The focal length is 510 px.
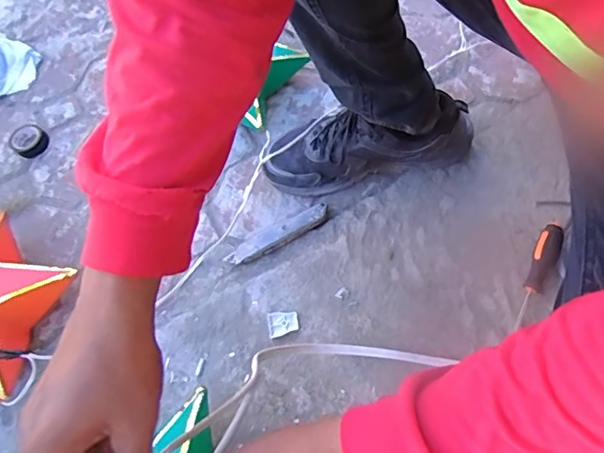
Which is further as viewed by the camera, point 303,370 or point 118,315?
point 303,370

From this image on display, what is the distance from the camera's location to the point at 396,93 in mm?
590

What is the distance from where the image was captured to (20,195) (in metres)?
0.866

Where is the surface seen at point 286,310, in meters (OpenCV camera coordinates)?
(-0.015, 0.111, 0.686)

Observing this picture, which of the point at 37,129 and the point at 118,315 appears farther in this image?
the point at 37,129

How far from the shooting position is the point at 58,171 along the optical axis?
869 millimetres

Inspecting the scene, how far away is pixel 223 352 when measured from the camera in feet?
2.257

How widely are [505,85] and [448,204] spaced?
9.30 inches

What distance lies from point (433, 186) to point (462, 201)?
0.154 ft

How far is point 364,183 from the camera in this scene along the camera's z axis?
2.418 feet

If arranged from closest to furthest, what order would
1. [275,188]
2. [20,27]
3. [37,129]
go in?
1. [275,188]
2. [37,129]
3. [20,27]

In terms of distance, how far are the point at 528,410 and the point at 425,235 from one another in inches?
17.65

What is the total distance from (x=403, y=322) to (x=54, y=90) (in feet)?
2.422

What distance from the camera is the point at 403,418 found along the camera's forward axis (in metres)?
0.290

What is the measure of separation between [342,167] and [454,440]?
47.4 cm

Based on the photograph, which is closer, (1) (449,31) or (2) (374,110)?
(2) (374,110)

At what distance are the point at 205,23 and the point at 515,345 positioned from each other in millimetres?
261

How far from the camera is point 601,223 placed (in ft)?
1.123

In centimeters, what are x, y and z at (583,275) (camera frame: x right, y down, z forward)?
(20.2, 3.5, 33.5)

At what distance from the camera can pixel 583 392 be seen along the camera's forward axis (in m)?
0.237

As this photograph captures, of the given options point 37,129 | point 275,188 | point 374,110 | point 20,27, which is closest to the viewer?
point 374,110

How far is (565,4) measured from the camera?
244 mm

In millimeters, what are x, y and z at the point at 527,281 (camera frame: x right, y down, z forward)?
(298, 72, 628)
